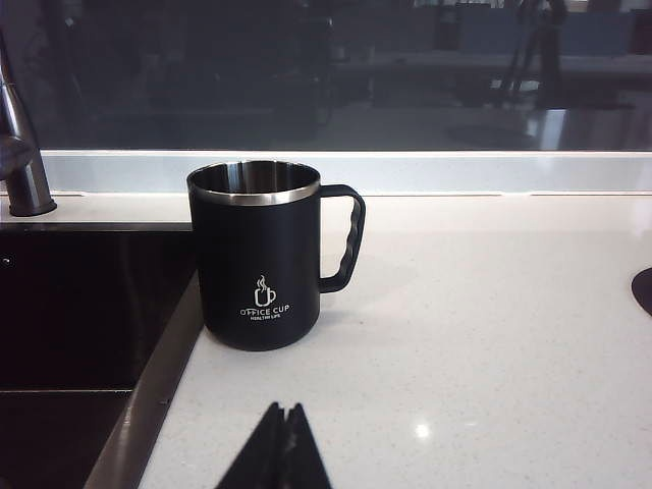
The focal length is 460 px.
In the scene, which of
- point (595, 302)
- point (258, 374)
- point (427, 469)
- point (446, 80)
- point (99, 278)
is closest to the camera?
point (427, 469)

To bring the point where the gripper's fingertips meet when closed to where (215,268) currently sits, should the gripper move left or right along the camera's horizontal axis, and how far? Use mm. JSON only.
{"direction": "left", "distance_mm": 56}

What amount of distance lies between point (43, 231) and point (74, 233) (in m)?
0.03

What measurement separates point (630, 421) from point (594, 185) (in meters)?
0.44

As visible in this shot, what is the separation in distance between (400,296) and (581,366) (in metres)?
0.13

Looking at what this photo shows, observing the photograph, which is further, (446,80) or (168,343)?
(446,80)

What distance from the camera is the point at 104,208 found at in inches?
21.68

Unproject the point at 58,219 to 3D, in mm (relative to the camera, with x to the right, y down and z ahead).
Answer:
(-305, -26, 520)

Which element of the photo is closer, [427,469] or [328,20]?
[427,469]

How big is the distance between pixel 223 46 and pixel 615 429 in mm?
532

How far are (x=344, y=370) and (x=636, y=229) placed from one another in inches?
16.87

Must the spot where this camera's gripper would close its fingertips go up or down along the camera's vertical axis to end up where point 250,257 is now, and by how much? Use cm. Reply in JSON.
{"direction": "up", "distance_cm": 2.9}

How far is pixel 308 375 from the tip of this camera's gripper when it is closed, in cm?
19.3

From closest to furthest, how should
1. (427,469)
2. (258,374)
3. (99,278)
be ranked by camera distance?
1. (427,469)
2. (258,374)
3. (99,278)

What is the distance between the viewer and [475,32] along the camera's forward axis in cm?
56.0

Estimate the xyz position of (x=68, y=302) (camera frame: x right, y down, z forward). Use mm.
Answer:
(-278, 62, 492)

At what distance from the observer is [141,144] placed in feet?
1.95

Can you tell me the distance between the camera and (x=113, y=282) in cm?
48.6

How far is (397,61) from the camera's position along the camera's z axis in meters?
0.57

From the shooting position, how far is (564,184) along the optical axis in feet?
2.02

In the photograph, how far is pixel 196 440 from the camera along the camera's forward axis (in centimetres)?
23.8

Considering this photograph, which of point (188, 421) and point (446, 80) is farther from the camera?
point (446, 80)

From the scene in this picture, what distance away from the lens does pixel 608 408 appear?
0.27m

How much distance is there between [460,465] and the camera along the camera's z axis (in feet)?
0.74

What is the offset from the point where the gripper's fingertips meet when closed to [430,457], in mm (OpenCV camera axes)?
(58, 69, 134)

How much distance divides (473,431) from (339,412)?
2.82 inches

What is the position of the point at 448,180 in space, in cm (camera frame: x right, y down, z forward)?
(15.3, -8.2, 60.8)
